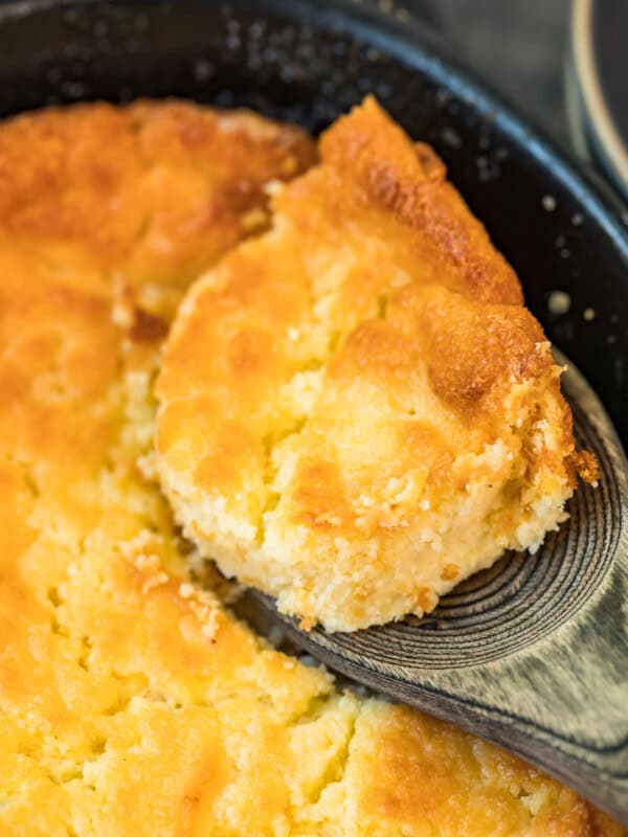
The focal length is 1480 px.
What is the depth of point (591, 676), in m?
0.214
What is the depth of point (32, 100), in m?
0.287
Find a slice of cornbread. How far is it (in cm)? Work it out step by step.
Position in the image: (362, 392)
Edge pixels: (358, 627), (371, 99)
Size in the image = sqrt((371 - 358)**2 + (627 - 99)**2) = 528 px
Actual size ~ 8.5 cm
Depth = focal length * actual size / size in the image = 1480 * 8.5 / 528 = 23.8 cm
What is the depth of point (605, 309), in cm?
25.6
